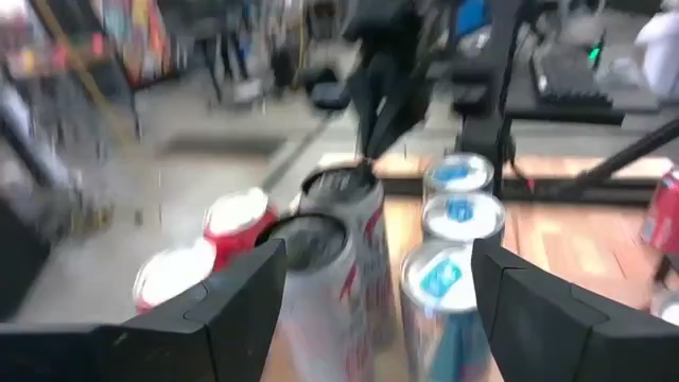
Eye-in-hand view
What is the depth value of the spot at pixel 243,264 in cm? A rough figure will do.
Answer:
Roughly 8 centimeters
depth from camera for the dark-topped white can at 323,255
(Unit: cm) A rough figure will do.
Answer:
Roughly 18 centimeters
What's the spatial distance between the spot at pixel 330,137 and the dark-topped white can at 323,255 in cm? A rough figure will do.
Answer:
Roughly 303 centimeters
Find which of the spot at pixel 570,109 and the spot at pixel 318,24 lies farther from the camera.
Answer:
The spot at pixel 318,24
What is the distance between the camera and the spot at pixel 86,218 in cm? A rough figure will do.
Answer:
Roughly 256 centimeters
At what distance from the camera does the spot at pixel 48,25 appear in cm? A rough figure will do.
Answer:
Roughly 324 centimeters
